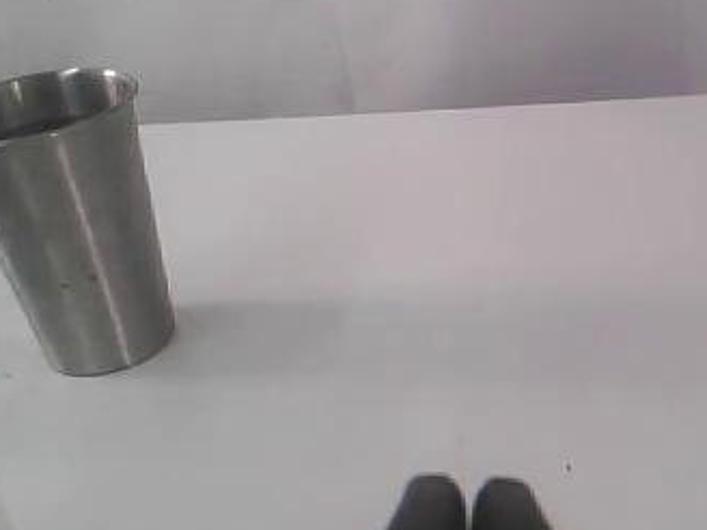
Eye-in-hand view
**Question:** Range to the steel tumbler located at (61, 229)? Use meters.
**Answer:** 0.411 meters

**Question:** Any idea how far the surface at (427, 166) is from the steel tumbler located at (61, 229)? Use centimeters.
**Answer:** 29.0 centimeters

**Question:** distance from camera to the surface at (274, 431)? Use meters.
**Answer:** 0.415 meters

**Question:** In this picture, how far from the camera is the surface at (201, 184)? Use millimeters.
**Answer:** 690 millimeters

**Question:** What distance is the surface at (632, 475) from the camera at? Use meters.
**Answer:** 0.353 meters

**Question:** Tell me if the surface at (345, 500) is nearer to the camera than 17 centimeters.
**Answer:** no

